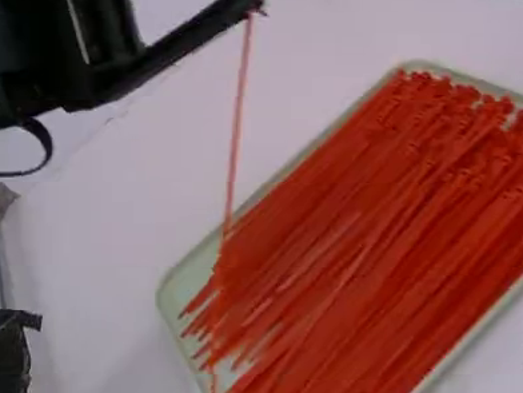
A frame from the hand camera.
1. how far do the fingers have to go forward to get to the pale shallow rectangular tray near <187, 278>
Something like 33.8 cm.
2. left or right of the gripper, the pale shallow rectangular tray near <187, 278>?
Left!
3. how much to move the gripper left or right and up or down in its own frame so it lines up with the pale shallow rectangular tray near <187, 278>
Move the gripper 9.3 cm left and 27.2 cm down.
